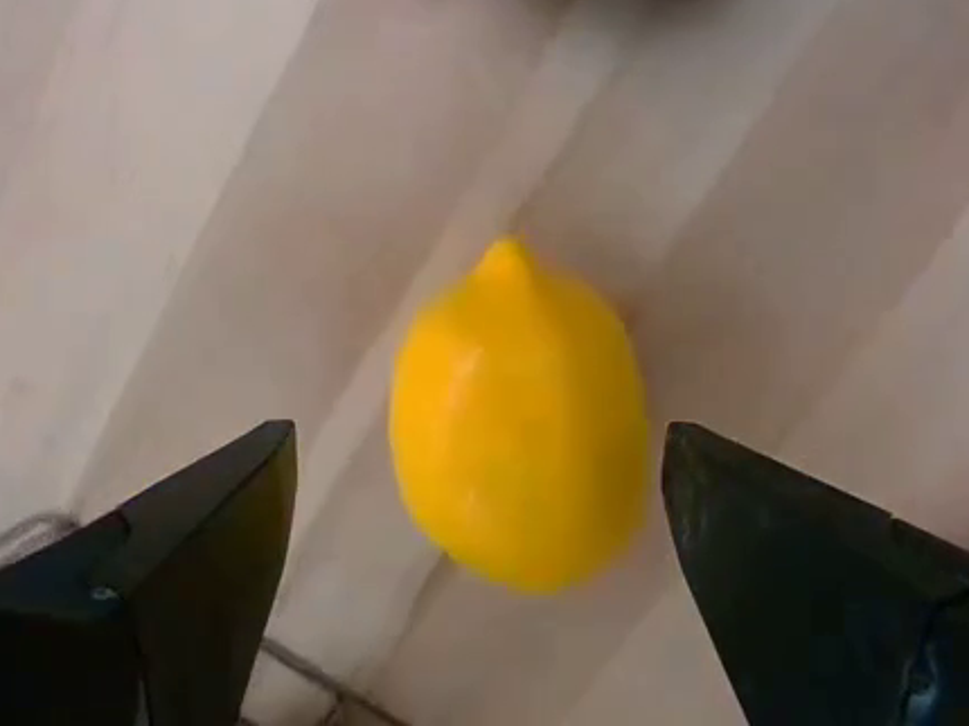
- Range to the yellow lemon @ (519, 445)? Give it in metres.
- The depth is 0.128 metres.
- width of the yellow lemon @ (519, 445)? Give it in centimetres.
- Around 5.9 centimetres across.
